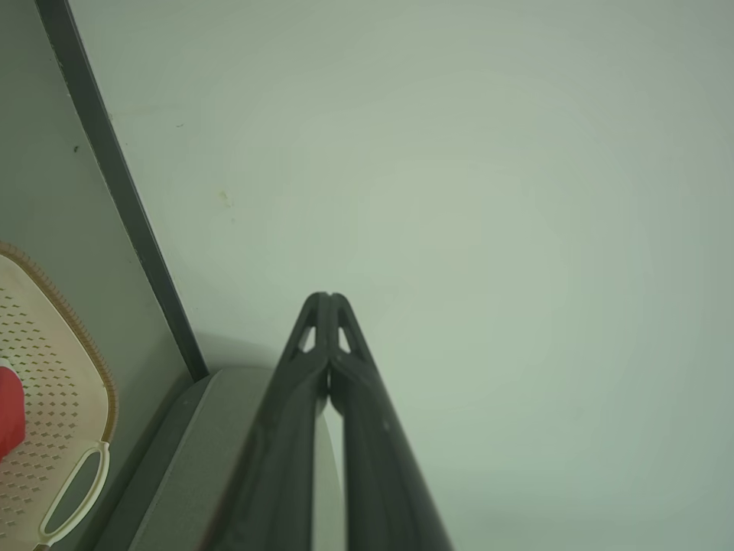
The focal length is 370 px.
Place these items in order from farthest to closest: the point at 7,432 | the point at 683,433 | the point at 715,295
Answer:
the point at 683,433 > the point at 715,295 > the point at 7,432

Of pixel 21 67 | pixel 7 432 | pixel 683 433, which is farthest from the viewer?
pixel 683 433

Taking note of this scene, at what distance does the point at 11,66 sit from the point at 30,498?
58.0cm

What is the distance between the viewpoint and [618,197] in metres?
0.601

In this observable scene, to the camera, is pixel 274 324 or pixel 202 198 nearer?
pixel 202 198

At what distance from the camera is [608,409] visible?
0.761m

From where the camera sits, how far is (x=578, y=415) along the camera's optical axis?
0.784 meters

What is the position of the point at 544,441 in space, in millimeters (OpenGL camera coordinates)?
(389, -363, -829)

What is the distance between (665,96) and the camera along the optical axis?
53.7 centimetres

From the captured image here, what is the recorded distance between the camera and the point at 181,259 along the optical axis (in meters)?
0.651

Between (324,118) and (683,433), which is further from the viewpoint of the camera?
(683,433)

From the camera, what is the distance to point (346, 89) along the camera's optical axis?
0.536 meters

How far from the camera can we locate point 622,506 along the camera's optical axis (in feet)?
2.973

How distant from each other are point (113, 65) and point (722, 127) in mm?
868

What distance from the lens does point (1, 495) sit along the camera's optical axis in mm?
356

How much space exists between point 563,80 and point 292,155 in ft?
1.282

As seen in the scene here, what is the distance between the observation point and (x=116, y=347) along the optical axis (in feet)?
1.978

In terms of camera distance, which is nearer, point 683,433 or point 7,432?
point 7,432

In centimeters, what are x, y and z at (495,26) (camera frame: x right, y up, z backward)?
(16.6, 32.4, -50.4)

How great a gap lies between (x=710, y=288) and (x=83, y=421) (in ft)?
3.035

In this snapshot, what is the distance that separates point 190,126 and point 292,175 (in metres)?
0.171

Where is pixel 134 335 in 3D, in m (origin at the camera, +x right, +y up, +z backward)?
(-0.436, -0.113, -0.647)

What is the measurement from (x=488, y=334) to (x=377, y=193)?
0.349 m
